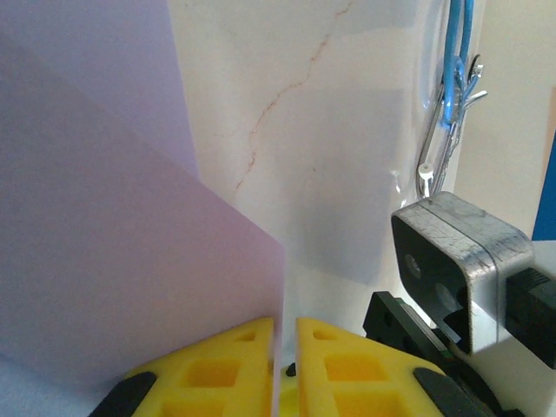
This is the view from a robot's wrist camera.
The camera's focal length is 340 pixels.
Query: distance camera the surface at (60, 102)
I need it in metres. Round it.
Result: Close to 0.06 metres.
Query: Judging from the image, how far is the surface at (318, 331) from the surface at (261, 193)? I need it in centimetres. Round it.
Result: 5 centimetres or so.
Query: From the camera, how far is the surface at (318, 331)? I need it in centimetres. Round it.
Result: Roughly 8 centimetres.
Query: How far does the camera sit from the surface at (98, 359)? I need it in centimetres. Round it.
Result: 8 centimetres or so.
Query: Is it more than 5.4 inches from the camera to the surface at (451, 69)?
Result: yes
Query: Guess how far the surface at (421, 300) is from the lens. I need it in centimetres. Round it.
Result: Close to 14 centimetres.
